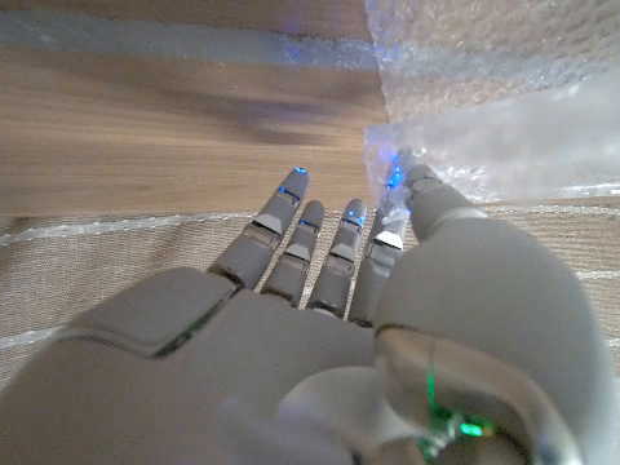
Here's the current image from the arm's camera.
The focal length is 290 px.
Q: Kindly provide the distance between the point at (62, 246) and the point at (82, 167). Measure in cm.
A: The distance is about 15.9 centimetres.
Q: camera to the point at (82, 167) distance pls
Measure in cm.
A: The depth is 26.8 centimetres.
Q: Can you tell how far the point at (131, 168) is from the camera? Measure in cm.
A: Close to 27.3 centimetres.
